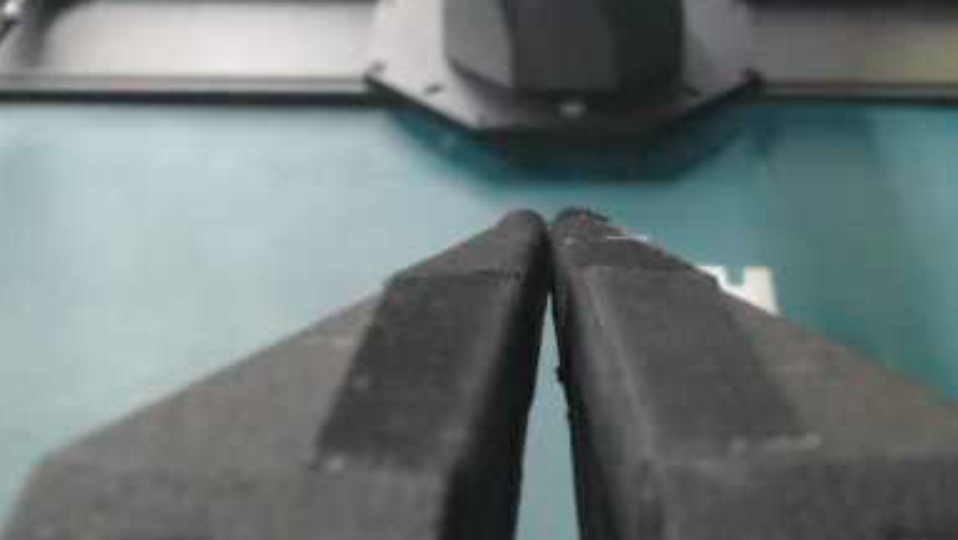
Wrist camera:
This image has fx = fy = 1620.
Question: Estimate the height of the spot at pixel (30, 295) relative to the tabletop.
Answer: 0.0 centimetres

